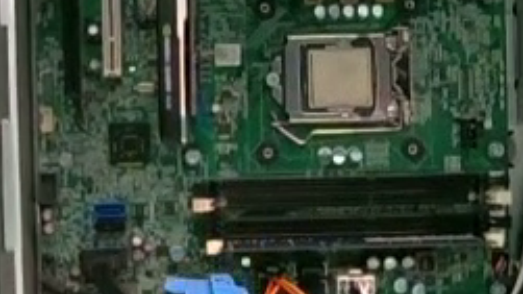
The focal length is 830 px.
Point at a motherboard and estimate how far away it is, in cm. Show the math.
Location: (274, 55)
Endpoints: (36, 76), (507, 76)
Span in pixels = 507 - 36 = 471 px
Real span ~ 24.3 cm
Distance from the camera = focal length * real span / span in pixels = 830 * 24.3 / 471 = 42.8 cm
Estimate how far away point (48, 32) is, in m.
0.428
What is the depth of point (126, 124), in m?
0.426
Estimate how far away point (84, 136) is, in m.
0.428
